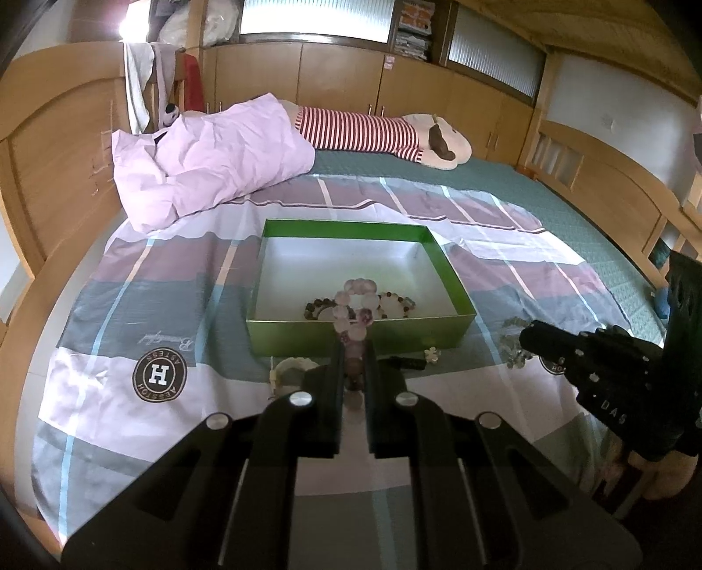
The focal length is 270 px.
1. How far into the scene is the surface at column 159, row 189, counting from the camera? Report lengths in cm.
42.6cm.
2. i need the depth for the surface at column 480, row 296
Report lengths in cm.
44.6cm.
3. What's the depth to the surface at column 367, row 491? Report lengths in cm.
20.5cm.
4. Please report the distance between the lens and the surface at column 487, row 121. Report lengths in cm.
122.7cm.
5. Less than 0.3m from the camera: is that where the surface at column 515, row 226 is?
Nope.
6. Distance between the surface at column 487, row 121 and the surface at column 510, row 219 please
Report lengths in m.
0.923m.
